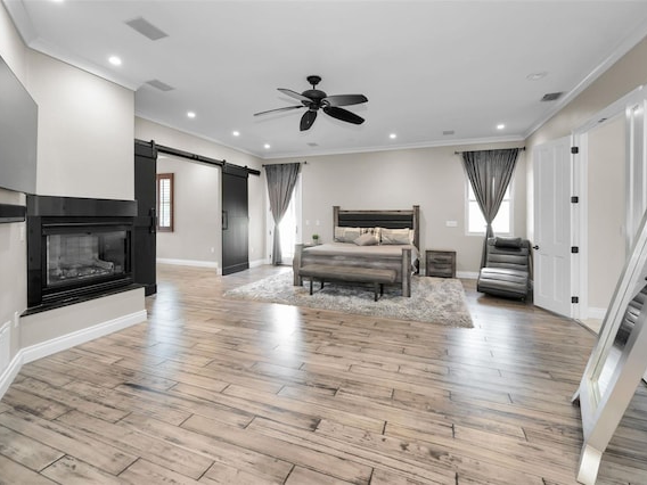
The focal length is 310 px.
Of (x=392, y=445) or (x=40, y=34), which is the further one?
(x=40, y=34)

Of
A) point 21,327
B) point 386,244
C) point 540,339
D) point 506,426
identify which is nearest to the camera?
point 506,426

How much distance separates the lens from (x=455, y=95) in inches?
168

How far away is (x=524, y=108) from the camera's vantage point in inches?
185

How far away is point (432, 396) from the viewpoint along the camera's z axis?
2140 mm

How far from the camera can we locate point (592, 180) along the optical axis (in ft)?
12.5

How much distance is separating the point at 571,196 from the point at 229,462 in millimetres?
4523

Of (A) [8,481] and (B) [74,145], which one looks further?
(B) [74,145]

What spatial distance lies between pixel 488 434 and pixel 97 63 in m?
4.79

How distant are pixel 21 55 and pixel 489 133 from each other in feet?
22.3

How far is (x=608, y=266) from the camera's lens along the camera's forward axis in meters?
3.75

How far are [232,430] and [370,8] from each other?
3228mm

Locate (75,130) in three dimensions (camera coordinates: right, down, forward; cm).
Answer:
(-252, -114, 316)

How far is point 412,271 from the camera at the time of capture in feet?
21.5

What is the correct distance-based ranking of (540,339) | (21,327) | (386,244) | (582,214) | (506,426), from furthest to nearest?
(386,244) → (582,214) → (540,339) → (21,327) → (506,426)

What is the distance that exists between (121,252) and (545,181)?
18.5ft

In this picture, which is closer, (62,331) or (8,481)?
(8,481)

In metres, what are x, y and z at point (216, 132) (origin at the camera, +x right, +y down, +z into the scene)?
(-2.10, -2.18, 6.13)

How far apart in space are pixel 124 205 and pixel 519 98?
5381 millimetres

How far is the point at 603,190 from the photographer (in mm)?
3740

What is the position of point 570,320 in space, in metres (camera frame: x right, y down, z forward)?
(3.05, 0.96, 3.80)

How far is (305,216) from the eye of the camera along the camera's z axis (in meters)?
8.00

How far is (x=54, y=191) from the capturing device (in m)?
3.00
